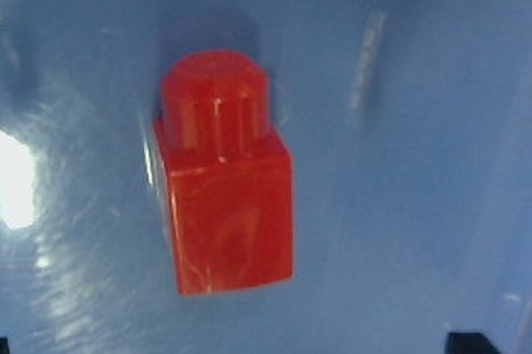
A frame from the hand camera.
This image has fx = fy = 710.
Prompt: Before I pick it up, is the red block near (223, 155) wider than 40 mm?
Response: no

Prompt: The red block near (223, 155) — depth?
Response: 7 in

